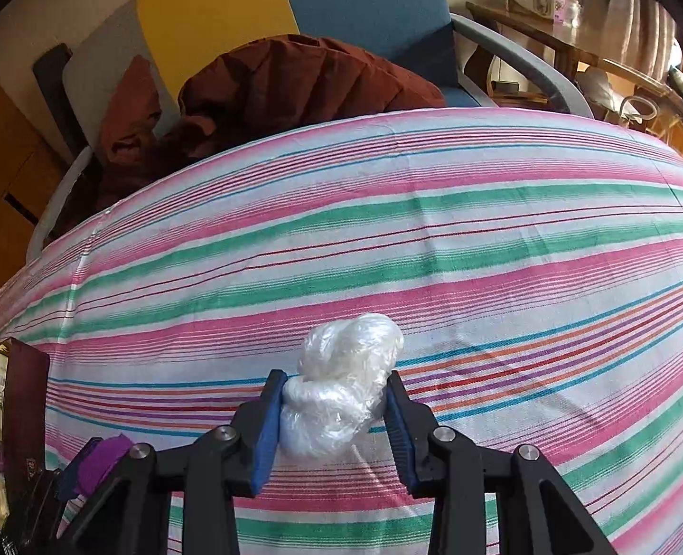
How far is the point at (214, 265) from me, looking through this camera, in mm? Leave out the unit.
185
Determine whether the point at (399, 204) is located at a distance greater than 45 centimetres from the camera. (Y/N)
N.
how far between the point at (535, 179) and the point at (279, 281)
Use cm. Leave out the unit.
19.8
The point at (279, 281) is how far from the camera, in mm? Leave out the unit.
170
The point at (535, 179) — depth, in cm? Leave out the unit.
17.5
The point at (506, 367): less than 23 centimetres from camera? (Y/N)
Y.
